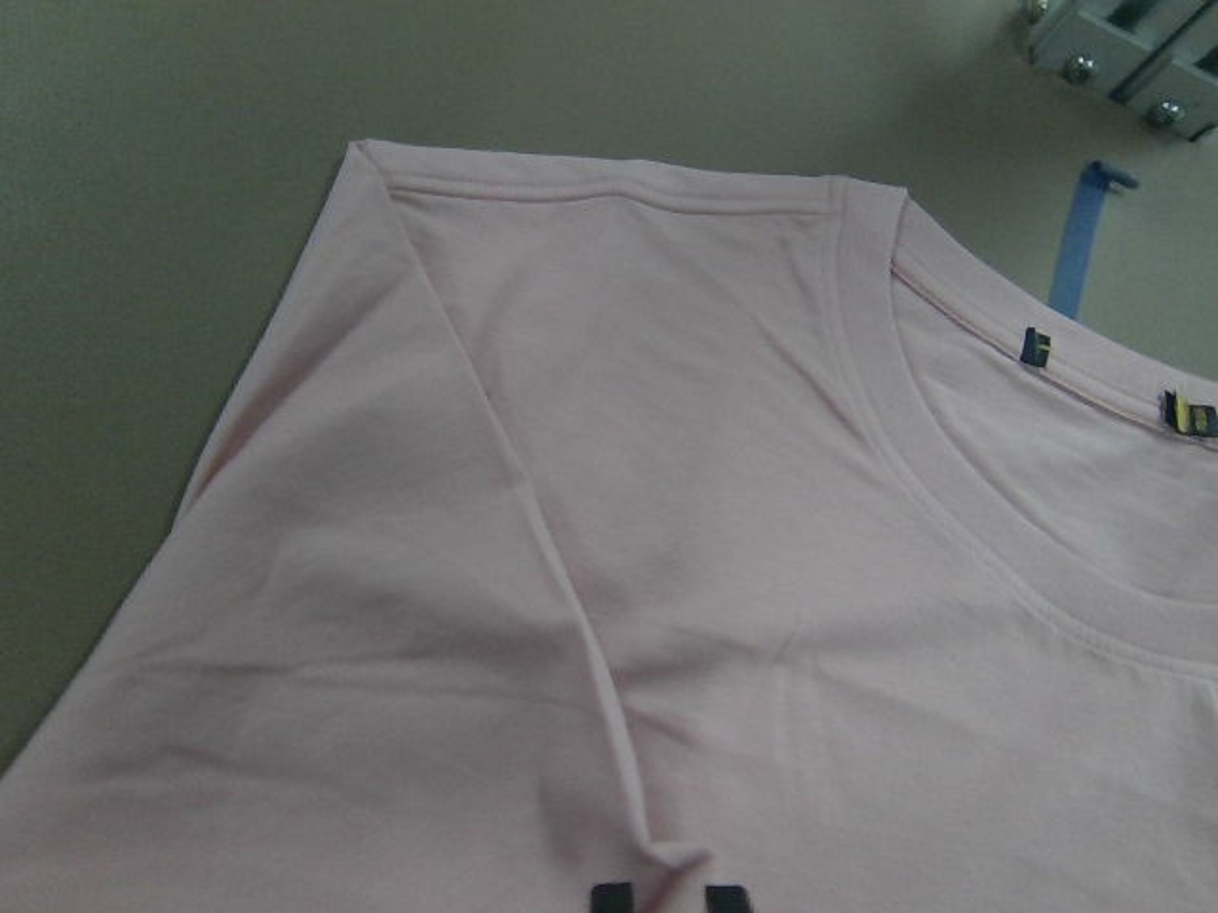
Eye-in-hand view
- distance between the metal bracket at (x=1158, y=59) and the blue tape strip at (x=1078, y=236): 6.1 centimetres
